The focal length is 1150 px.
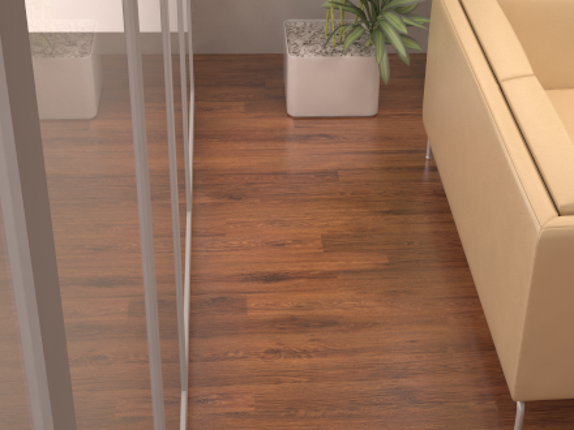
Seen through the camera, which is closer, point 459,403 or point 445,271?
point 459,403

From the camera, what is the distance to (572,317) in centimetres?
330

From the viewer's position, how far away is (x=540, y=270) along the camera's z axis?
3198 millimetres

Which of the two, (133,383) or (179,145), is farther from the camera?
(179,145)

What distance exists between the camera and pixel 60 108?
1.04 meters

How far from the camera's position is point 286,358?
389 cm

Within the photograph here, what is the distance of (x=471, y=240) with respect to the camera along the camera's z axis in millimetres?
3990

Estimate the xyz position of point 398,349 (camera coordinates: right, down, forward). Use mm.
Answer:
(383, 464, 3934)

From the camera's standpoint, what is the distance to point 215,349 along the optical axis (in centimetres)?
393

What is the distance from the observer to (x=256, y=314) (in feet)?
13.4

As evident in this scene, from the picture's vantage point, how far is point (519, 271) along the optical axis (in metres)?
3.33

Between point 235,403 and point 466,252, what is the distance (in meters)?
1.01

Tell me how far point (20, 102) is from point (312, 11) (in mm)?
5111

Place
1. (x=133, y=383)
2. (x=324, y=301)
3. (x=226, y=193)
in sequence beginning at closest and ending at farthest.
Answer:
(x=133, y=383) < (x=324, y=301) < (x=226, y=193)

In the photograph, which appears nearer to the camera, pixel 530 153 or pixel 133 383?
pixel 133 383

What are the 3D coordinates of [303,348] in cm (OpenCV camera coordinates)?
(6, 46, 394)

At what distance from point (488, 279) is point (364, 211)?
102 cm

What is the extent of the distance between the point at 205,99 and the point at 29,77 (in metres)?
4.67

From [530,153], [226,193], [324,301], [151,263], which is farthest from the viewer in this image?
[226,193]

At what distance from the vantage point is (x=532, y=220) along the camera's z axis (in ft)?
10.5

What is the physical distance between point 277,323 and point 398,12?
1.81m

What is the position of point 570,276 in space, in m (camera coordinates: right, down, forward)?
(0.81, 0.18, 3.22)

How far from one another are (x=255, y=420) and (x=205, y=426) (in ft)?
0.51
